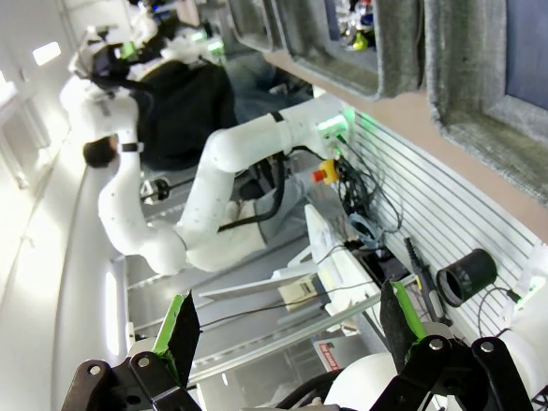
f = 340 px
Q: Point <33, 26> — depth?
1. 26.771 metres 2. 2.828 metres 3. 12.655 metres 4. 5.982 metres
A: 2.
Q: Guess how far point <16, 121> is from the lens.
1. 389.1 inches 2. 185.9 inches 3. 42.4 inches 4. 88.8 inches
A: 4.
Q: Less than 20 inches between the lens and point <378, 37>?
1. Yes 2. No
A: 1.
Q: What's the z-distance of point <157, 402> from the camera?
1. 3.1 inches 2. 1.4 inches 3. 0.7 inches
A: 1.
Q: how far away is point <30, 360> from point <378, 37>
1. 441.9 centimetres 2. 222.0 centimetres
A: 2.
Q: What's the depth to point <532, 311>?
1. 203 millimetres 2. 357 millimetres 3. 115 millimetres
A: 2.
